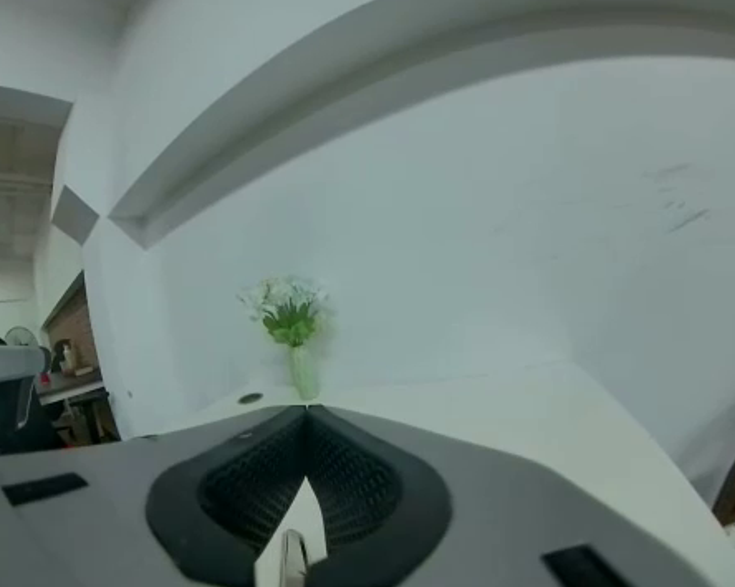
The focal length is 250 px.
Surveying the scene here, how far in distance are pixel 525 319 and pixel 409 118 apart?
18.51 inches

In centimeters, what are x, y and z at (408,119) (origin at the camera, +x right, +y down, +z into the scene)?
(10.2, -37.0, 48.2)

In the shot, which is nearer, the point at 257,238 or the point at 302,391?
the point at 302,391

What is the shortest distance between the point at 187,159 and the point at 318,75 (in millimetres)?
494

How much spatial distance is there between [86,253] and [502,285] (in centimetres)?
165.1

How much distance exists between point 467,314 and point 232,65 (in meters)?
0.782

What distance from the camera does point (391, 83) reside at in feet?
1.573

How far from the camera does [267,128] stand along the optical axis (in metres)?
0.587

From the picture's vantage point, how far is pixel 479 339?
0.493m

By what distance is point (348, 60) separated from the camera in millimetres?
456

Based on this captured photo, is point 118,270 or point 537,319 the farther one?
point 118,270

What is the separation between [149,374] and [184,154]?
0.897 m

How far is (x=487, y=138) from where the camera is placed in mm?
443

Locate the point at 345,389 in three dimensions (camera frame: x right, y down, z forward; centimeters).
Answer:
(-4.7, 22.6, 57.0)

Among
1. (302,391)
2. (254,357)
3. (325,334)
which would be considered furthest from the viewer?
(254,357)

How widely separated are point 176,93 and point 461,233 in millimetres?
883

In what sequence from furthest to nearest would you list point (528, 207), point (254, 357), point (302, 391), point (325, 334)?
point (254, 357), point (325, 334), point (302, 391), point (528, 207)

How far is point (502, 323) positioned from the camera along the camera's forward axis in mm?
478

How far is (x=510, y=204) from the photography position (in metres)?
0.450

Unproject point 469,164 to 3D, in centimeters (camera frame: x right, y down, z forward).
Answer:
(20.9, -24.9, 46.1)

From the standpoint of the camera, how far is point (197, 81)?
0.450m

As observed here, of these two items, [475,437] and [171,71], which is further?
[171,71]

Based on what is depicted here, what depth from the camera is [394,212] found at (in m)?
0.516
